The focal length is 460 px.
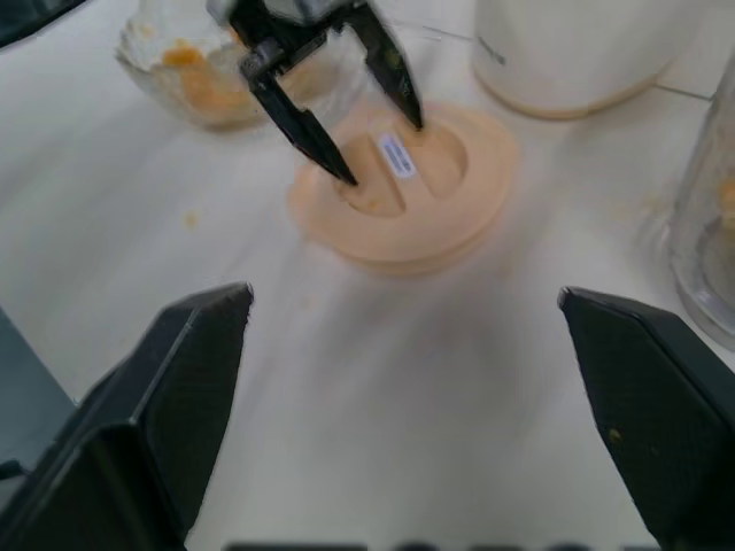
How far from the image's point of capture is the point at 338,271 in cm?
27.1

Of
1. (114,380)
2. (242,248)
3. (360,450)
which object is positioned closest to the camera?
(114,380)

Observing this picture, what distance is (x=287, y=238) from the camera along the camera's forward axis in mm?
293

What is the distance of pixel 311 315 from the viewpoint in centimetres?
25.9

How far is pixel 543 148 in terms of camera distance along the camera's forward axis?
28.9 cm

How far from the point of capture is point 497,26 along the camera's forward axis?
0.914 feet

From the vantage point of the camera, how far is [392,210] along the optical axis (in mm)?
265

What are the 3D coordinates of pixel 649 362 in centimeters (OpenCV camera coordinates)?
(4.4, 1.4, 7.0)

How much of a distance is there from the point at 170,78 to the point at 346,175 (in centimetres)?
18.2

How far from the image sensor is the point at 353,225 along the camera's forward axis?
0.842 feet

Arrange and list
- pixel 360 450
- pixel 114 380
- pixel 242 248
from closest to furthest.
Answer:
pixel 114 380 → pixel 360 450 → pixel 242 248

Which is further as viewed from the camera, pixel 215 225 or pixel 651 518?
pixel 215 225

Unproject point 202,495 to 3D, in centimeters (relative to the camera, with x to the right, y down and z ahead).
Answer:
(-2.6, 3.5, 7.1)

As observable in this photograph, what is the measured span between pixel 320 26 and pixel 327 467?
224 millimetres

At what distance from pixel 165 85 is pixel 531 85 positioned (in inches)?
10.67

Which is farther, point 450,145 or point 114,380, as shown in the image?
point 450,145

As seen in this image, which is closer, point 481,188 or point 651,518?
point 651,518

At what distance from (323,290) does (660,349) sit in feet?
0.687

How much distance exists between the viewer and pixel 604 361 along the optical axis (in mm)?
83

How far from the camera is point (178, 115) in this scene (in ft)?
1.236

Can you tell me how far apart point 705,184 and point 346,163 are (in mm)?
186

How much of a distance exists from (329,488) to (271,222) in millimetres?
171

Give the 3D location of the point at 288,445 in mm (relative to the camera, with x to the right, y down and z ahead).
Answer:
(-36, 85, 221)
